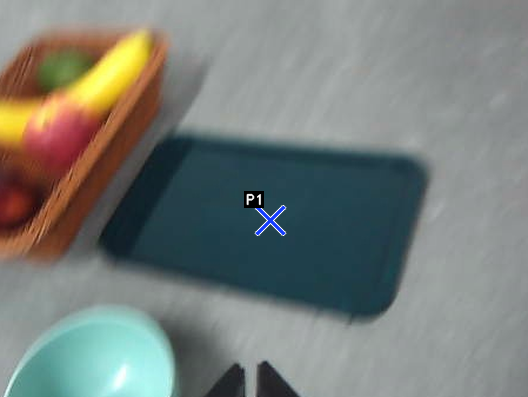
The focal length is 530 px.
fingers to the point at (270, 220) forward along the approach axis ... 12.9 inches
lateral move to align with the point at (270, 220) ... 0.7 inches right
